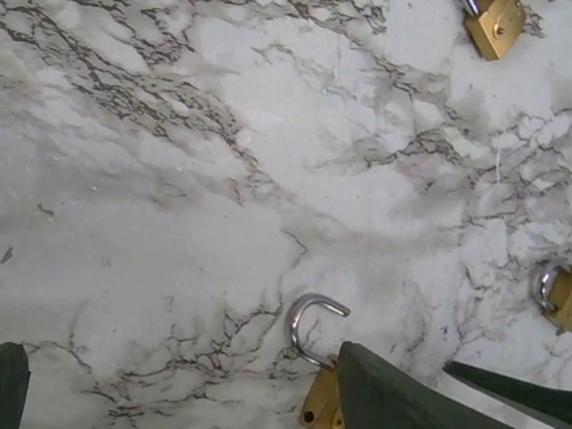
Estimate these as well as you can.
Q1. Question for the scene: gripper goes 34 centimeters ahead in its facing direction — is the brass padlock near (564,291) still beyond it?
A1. no

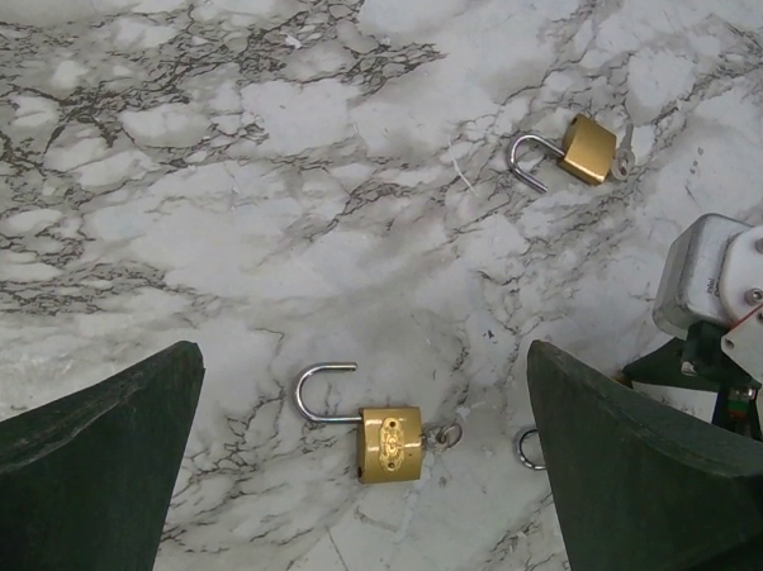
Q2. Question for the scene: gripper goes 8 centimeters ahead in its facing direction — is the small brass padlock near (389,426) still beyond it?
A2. no

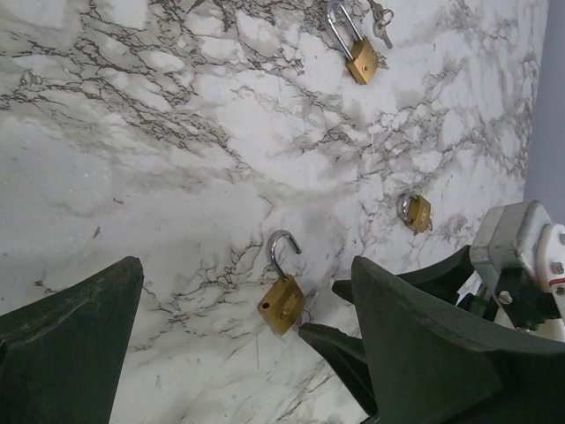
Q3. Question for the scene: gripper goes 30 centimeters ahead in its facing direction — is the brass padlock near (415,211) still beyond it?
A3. no

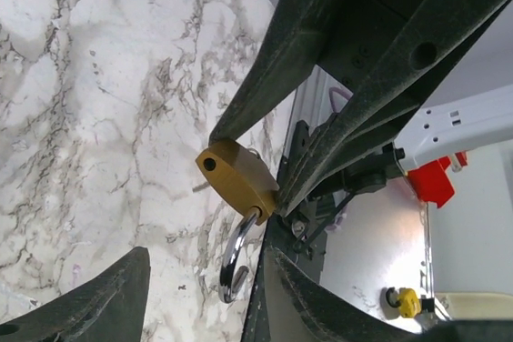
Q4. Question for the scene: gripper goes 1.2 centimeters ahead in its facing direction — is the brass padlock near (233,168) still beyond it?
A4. yes

